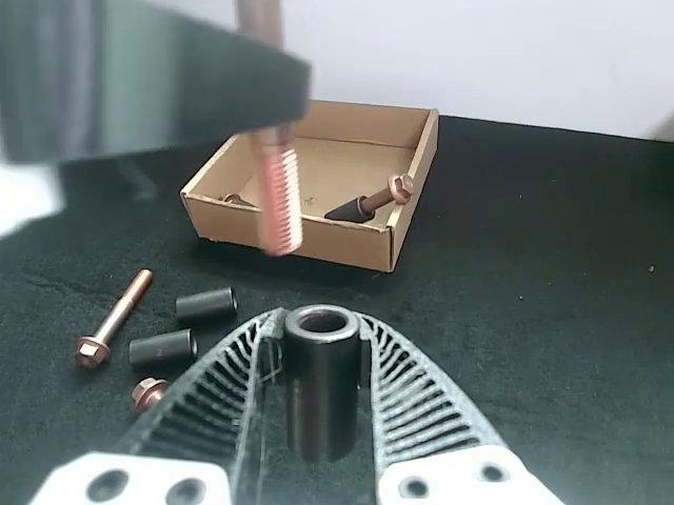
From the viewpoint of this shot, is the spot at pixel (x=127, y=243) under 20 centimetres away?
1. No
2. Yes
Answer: 1. No
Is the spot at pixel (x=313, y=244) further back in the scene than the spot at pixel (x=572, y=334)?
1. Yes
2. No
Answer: 1. Yes
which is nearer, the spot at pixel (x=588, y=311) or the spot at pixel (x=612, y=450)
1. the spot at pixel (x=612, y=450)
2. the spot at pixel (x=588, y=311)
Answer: 1. the spot at pixel (x=612, y=450)
